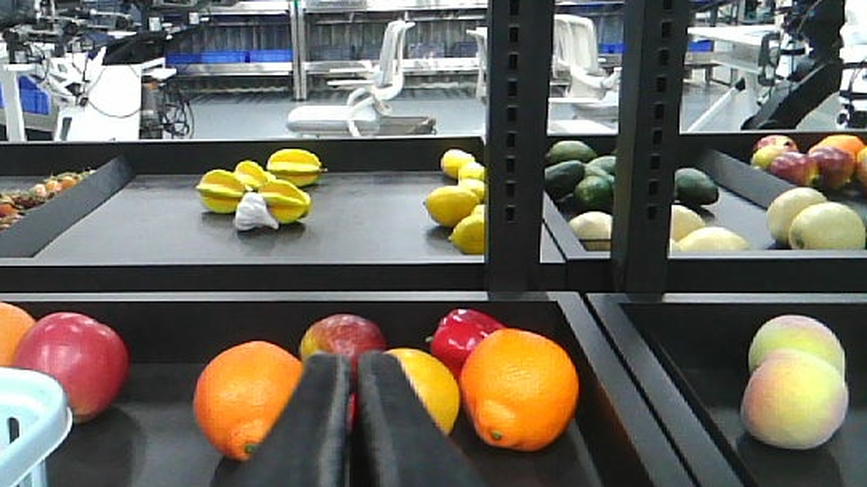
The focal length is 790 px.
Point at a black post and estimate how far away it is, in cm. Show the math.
Location: (645, 178)
Endpoints: (621, 70), (684, 74)
Apparent span = sqrt((684 - 621)^2 + (74 - 70)^2) = 63 px
True span: about 5.6 cm
Distance from the camera = focal length * true span / apparent span = 790 * 5.6 / 63 = 70.2 cm
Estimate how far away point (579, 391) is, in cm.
66.5
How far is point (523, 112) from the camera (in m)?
0.75
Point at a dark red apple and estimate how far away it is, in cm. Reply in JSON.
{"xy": [794, 167], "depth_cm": 129.2}
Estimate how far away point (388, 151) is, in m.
1.55
